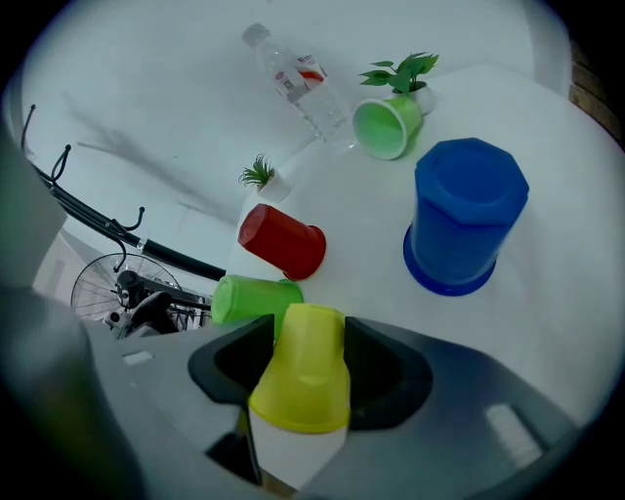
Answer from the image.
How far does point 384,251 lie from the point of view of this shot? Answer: It's about 123mm away.
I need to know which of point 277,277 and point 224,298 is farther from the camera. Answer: Point 277,277, it's more distant.
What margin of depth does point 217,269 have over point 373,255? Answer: Close to 331mm.
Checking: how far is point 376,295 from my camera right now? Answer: That's 112mm.
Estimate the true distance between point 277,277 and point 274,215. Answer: roughly 101mm
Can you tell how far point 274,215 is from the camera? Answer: Somewhere near 128mm.
